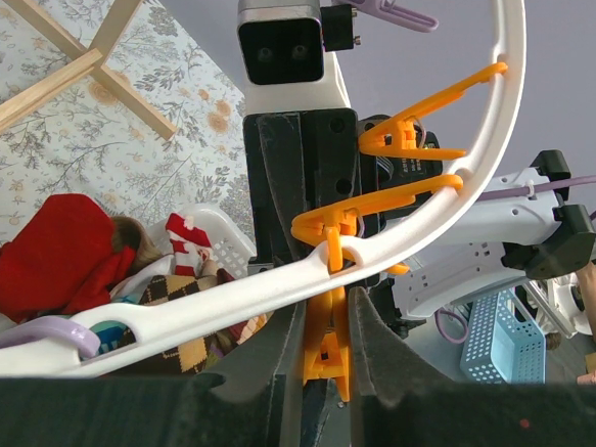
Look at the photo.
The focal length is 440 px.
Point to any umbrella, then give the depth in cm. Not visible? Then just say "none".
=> none
